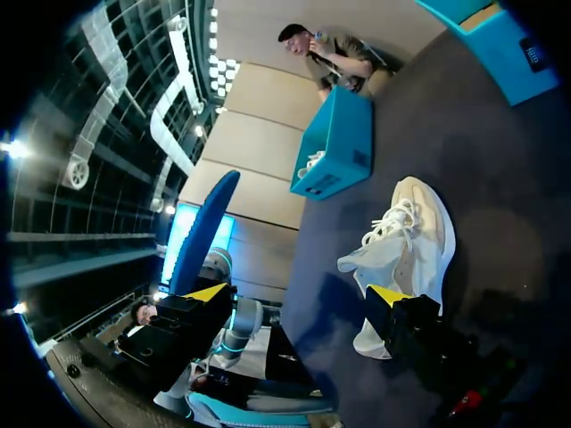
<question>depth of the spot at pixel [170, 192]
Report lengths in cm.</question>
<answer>503.9 cm</answer>
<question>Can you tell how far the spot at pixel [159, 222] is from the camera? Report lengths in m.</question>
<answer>4.859 m</answer>
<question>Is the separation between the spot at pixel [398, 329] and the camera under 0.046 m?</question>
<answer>No</answer>
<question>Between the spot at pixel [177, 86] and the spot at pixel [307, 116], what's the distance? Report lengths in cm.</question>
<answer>404.6 cm</answer>
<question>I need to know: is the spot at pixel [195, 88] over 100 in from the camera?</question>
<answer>Yes</answer>
